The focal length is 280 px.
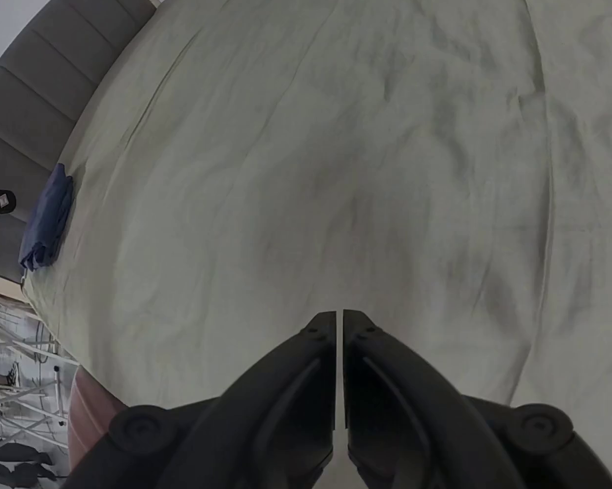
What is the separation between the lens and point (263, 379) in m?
0.070

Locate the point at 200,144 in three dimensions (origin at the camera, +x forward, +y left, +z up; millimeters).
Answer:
(259, 109, 97)

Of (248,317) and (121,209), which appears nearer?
(248,317)

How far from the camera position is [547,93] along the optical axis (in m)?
0.130

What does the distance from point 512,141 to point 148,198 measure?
33.3 cm

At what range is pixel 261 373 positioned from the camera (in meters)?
0.072

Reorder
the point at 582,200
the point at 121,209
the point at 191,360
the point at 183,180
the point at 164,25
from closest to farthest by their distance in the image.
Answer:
the point at 582,200 → the point at 191,360 → the point at 183,180 → the point at 121,209 → the point at 164,25

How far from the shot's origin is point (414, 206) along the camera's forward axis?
15.8cm

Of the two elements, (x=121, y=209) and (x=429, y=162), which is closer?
(x=429, y=162)

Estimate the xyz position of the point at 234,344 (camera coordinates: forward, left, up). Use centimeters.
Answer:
(18.5, 5.0, -7.0)

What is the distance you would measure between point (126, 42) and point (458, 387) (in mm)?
1198

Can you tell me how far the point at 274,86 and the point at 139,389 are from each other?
0.316 m

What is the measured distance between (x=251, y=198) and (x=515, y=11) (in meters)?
0.317

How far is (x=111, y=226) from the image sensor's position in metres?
0.293

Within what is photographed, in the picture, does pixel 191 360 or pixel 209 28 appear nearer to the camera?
pixel 191 360

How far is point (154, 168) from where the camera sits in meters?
0.284

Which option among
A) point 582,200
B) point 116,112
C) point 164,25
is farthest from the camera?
point 164,25

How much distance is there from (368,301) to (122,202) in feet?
1.003

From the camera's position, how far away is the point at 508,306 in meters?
0.122

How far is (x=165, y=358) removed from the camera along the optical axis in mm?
207

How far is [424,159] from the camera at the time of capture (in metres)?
0.162

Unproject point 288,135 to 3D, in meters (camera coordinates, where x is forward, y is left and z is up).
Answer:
(0.214, 0.015, 0.087)

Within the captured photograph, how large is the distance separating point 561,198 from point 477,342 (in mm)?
100
